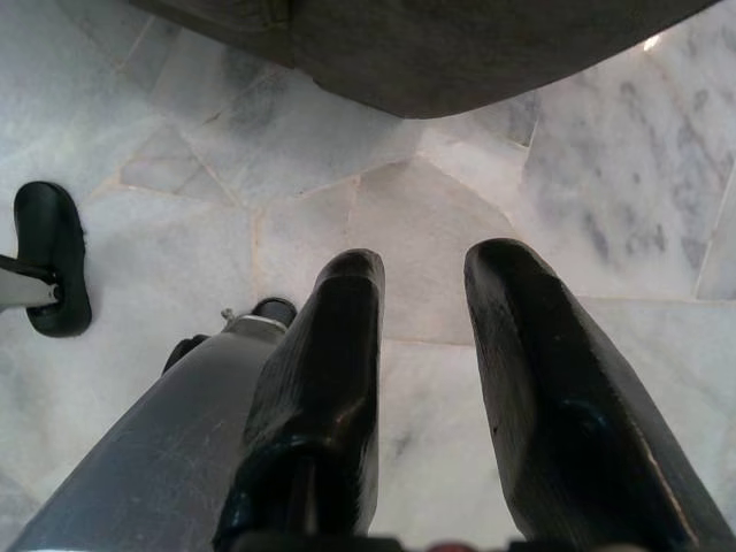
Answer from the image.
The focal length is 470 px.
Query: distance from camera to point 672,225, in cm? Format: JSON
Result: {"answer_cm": 70.3}
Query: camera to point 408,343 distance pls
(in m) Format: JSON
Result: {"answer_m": 0.640}
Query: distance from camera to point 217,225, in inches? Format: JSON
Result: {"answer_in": 23.6}
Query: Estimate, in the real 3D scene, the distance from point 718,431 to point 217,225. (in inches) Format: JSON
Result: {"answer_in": 33.1}
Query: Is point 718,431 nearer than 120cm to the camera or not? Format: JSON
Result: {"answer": true}
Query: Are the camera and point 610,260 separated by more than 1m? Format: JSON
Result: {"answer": false}
